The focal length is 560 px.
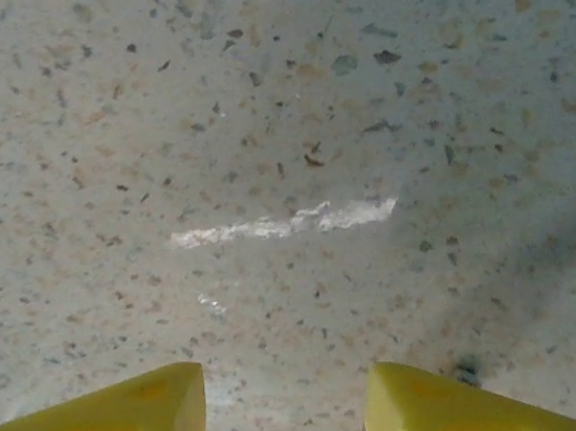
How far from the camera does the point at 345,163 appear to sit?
0.095 meters

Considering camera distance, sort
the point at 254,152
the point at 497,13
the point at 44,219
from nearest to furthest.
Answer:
the point at 497,13 → the point at 254,152 → the point at 44,219

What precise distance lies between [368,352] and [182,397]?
0.054m

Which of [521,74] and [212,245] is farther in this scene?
[212,245]

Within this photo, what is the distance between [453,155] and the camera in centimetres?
8.9

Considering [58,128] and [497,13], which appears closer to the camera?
[497,13]

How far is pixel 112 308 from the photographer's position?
133 mm

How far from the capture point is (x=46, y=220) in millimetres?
121

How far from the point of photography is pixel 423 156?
91mm

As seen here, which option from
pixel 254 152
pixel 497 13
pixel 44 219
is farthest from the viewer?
pixel 44 219

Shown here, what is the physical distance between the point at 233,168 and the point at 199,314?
0.136 ft

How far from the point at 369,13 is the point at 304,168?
1.15 inches

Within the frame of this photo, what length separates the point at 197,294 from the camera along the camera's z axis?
123 mm

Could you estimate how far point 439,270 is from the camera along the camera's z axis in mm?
103

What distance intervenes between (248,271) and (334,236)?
2.1 centimetres

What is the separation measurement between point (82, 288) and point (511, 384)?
0.318 ft

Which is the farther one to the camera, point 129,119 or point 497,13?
point 129,119

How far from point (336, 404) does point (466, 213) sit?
0.203 feet

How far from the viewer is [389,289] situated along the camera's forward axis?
0.358ft

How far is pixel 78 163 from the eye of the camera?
110mm

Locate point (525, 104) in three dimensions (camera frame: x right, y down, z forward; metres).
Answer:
(0.035, -0.017, 0.082)

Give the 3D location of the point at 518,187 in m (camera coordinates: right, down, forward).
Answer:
(0.037, -0.005, 0.090)

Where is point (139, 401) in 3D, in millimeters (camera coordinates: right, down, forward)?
(-20, 25, 76)
